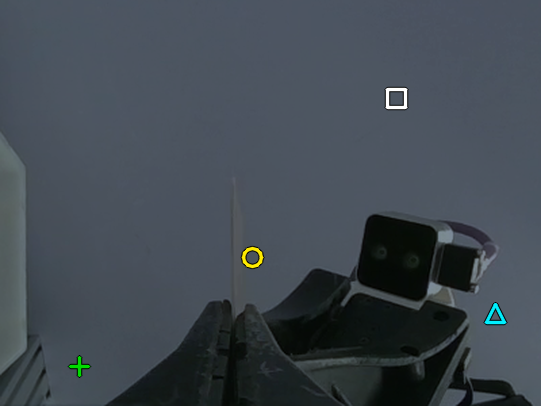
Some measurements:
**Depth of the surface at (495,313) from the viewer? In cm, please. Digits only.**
72.9

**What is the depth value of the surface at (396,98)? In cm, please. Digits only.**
66.1

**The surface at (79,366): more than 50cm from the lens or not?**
Yes

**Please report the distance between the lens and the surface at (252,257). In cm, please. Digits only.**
68.1

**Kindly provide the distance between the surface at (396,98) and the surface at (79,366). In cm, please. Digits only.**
48.7

